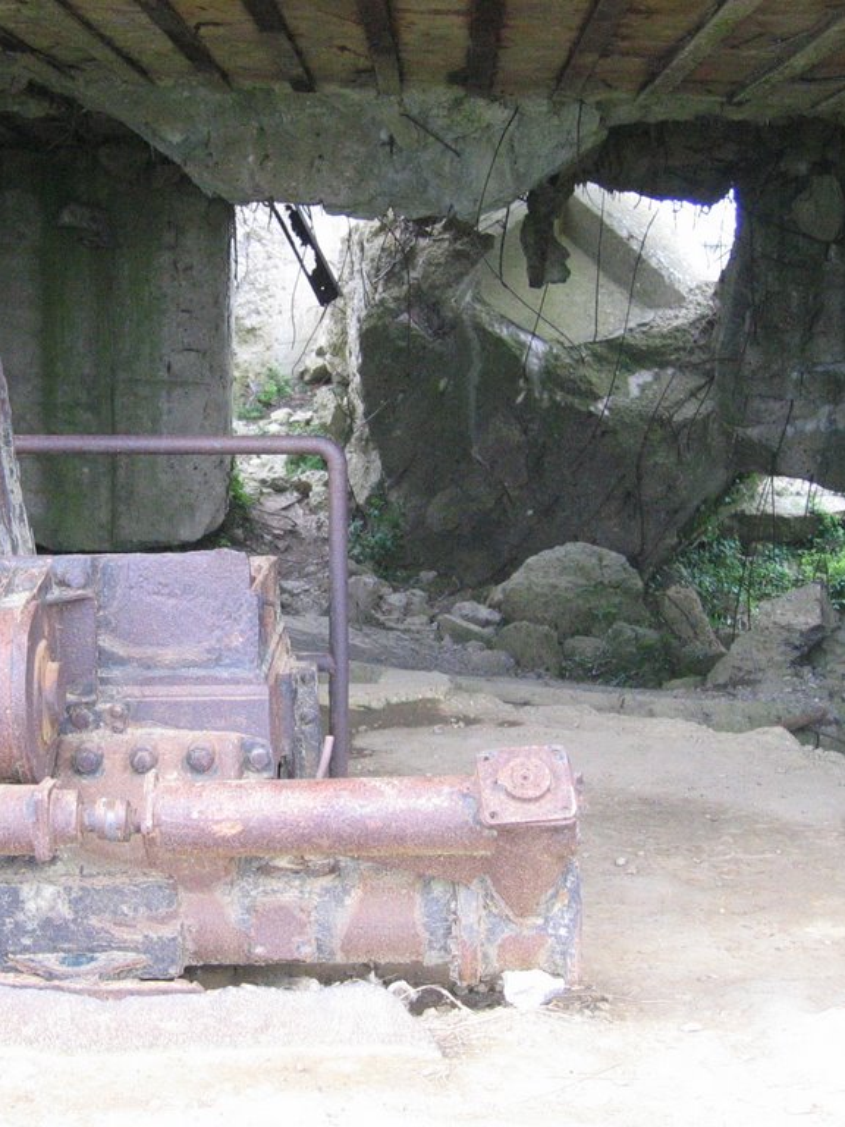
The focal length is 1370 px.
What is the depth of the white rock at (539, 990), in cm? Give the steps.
Edge pixels: (502, 992), (568, 988)
Physical size ≈ 11.4 cm
Size in pixels = √((568 - 502)² + (992 - 988)²) = 66 px
Depth = focal length · physical size / size in pixels = 1370 · 11.4 / 66 = 236.6 cm
